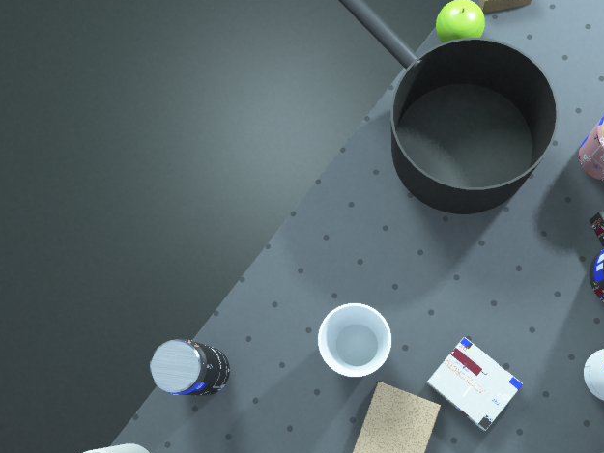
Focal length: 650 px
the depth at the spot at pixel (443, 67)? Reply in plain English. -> Somewhere near 873 millimeters.
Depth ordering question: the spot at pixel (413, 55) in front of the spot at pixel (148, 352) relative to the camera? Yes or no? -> yes
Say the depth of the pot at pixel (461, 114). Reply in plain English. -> 912 millimeters.
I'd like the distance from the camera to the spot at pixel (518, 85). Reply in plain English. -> It's 864 millimeters away.
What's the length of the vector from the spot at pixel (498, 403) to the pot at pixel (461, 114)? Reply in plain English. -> Looks like 394 millimeters.
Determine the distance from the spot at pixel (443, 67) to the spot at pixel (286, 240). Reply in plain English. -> Around 314 millimeters.
